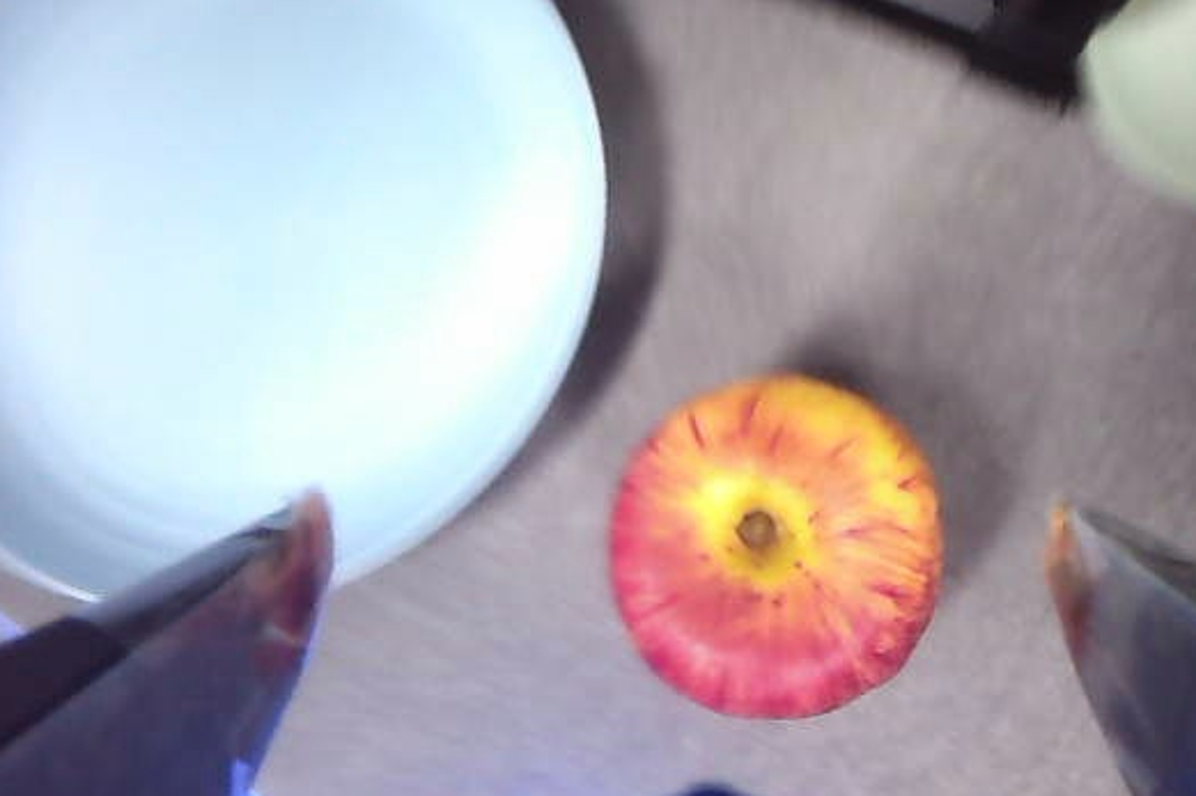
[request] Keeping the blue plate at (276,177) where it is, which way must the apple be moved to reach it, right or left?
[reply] left
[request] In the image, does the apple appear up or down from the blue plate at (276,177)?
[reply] down
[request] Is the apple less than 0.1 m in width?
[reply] yes
